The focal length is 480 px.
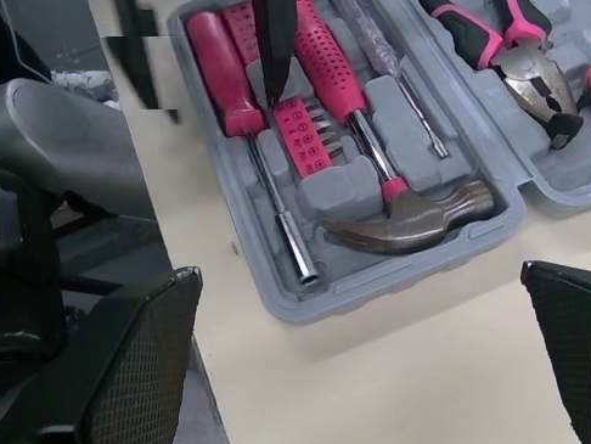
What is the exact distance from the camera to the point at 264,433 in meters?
0.198

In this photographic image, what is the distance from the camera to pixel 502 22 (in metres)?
0.251

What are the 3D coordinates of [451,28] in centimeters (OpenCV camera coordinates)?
(8.2, -10.1, 25.0)

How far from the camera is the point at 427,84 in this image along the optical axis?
0.238m

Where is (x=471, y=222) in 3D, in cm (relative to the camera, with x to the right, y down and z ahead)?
(7.7, 0.0, 20.7)

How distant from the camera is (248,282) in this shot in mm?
227

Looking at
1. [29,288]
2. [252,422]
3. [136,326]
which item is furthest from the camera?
[29,288]

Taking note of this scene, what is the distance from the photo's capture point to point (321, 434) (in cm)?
19.4

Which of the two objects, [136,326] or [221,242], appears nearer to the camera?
[136,326]

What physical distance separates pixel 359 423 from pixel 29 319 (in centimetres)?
20.4

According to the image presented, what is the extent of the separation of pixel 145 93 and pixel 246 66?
6.0 centimetres

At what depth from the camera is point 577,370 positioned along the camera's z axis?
80 mm

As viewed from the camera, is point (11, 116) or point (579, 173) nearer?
point (579, 173)

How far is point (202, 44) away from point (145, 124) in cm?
5.6

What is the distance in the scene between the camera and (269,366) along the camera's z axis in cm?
20.9

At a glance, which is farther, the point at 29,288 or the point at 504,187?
the point at 29,288

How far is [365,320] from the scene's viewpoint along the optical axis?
212 mm

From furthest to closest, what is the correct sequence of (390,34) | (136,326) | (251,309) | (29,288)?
1. (29,288)
2. (390,34)
3. (251,309)
4. (136,326)

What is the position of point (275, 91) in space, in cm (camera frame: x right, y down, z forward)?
(-1.0, -6.3, 23.7)

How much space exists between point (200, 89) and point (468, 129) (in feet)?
0.444

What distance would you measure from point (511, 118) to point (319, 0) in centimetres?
13.7

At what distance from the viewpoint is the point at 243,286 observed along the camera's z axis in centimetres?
22.7

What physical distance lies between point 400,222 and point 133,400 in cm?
15.6
